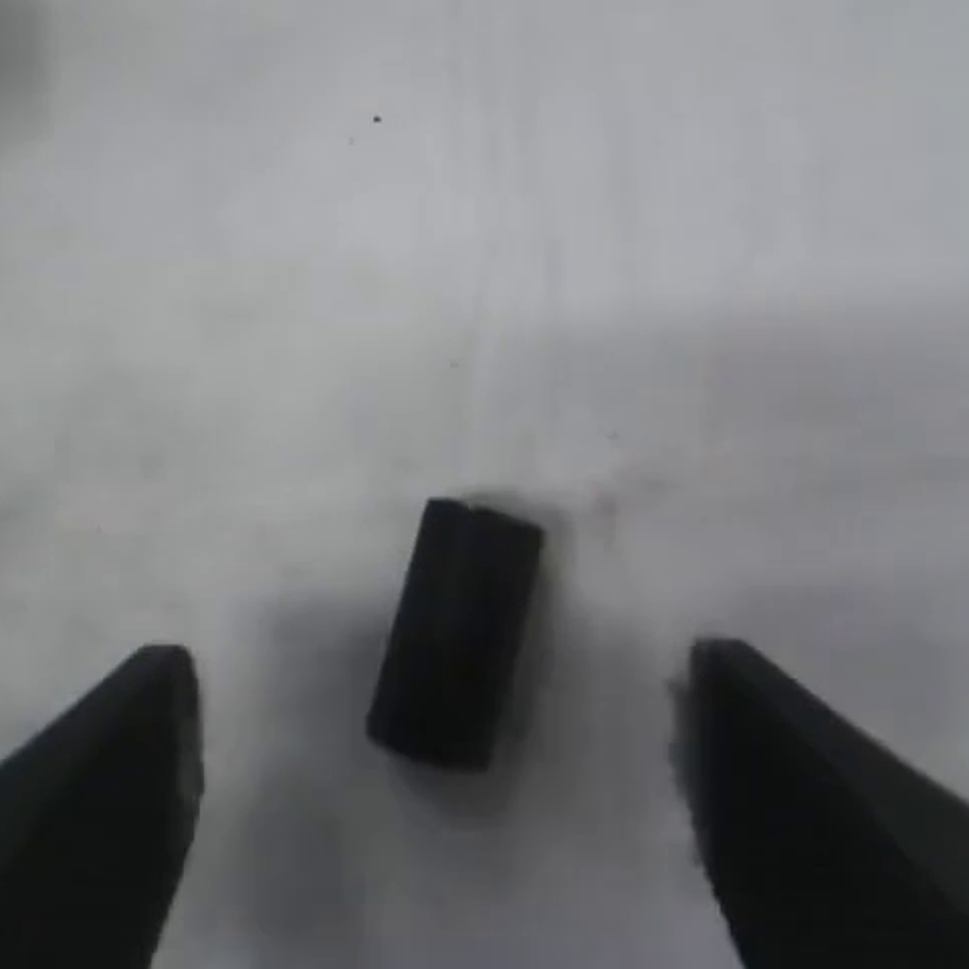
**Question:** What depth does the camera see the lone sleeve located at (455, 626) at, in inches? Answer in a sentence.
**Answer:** Relative to the camera, the lone sleeve located at (455, 626) sits at a depth of 5.3 in.

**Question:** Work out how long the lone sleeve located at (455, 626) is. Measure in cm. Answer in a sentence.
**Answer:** The real-world length of the lone sleeve located at (455, 626) comes to approximately 3.5 cm.

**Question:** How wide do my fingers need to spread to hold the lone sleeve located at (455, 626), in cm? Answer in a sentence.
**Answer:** To grasp the lone sleeve located at (455, 626), the gripper must open about 1.9 cm.

